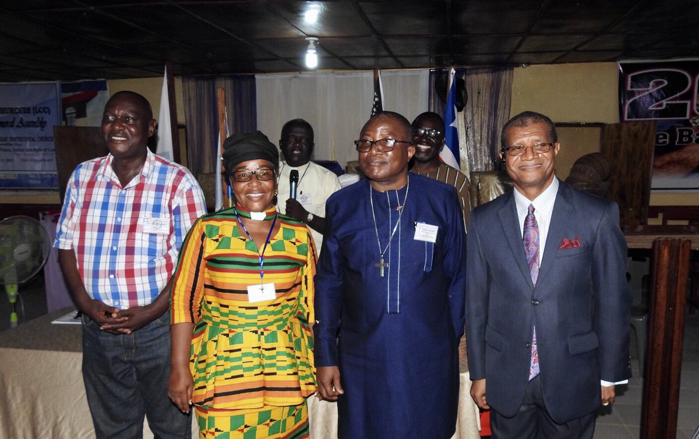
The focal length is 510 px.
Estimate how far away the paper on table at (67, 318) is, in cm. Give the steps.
Opposite edges: (51, 321), (81, 321)
Physical size ≈ 19.2 cm
Size in the image = 81 - 51 = 30 px
Distance = focal length · physical size / size in the image = 510 · 19.2 / 30 = 326.4 cm
